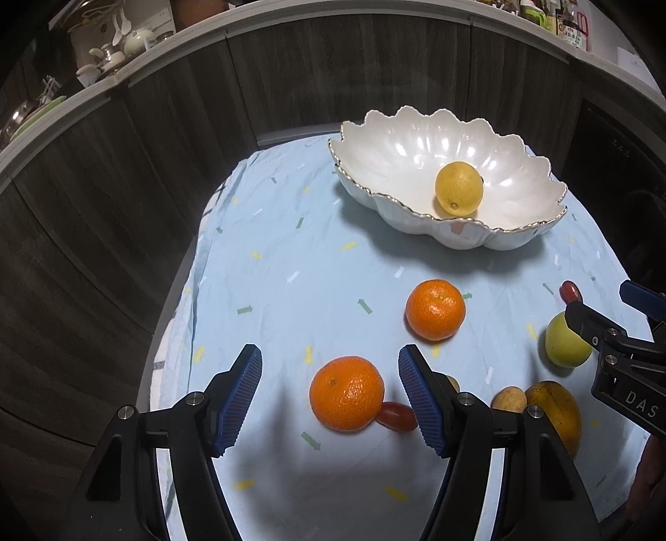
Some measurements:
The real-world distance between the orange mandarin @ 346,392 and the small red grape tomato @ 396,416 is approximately 4.0 cm.
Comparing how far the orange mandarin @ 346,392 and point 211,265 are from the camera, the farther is point 211,265.
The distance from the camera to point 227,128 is 57.0 cm.
